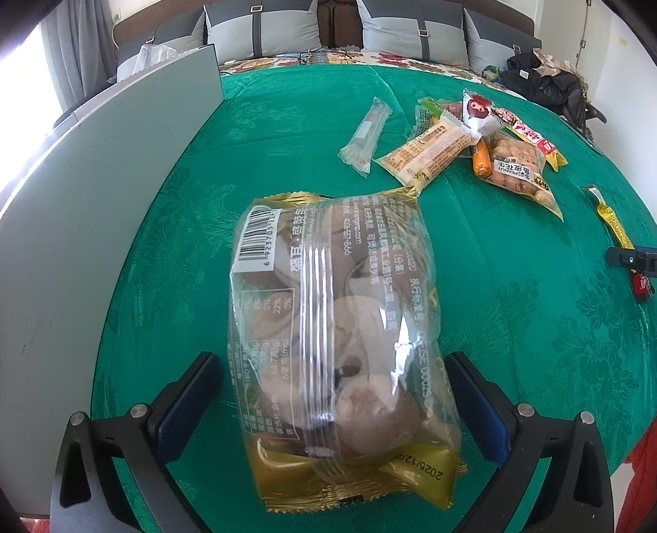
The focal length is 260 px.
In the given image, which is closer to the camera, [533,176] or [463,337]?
[463,337]

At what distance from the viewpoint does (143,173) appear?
0.164 metres

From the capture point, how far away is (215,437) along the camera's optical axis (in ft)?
0.297

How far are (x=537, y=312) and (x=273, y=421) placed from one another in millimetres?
156

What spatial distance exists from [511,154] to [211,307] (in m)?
0.272

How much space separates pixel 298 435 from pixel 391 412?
0.026m

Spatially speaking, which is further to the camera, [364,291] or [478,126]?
[478,126]

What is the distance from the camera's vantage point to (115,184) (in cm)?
13.0

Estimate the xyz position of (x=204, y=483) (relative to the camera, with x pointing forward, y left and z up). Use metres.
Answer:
(0.076, 0.057, -0.098)

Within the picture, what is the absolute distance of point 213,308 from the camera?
12.8cm

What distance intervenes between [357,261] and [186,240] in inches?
5.12

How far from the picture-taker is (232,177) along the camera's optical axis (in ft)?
0.628

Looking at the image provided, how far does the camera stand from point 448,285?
0.132m

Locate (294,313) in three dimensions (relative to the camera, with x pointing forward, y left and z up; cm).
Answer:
(7.4, 1.0, -1.4)

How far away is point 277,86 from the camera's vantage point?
1.114ft

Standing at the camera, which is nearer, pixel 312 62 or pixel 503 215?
pixel 503 215

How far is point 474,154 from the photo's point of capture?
0.185 meters

